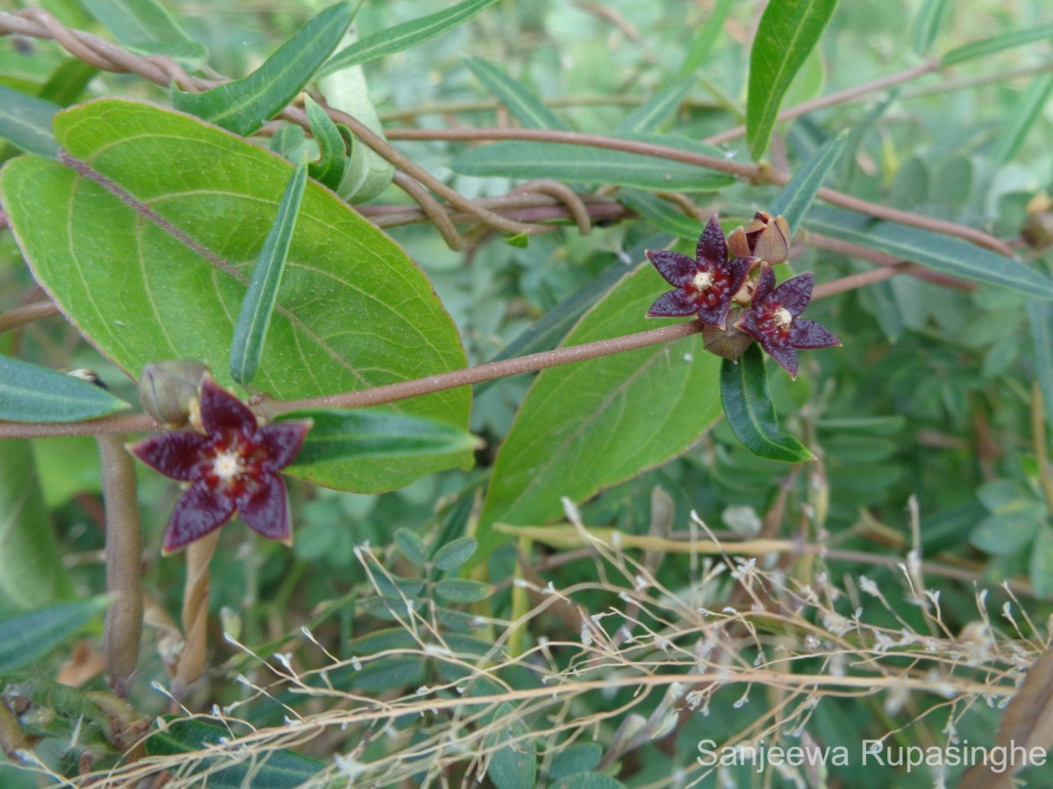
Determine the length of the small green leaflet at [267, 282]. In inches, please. 1.0 in.
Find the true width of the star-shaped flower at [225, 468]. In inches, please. 0.7 in.
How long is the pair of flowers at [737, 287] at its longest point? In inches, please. 0.9 in.
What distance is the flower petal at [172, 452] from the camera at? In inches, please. 4.1 in.
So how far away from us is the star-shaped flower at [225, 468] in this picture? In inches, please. 4.1 in.
